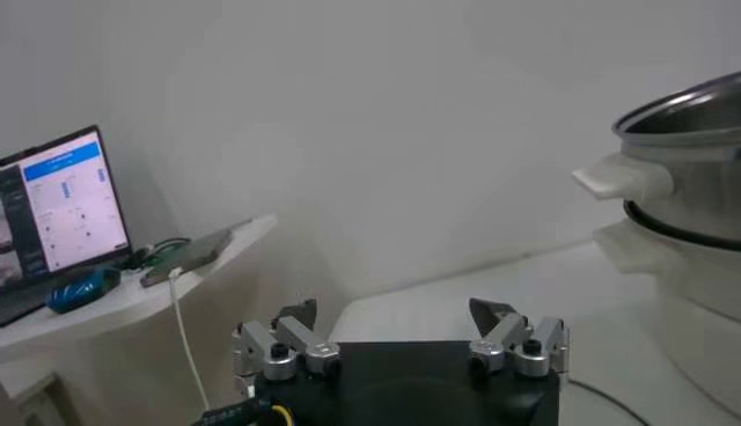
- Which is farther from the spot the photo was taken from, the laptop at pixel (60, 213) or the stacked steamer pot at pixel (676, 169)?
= laptop
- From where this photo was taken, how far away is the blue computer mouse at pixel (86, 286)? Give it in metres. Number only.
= 0.423
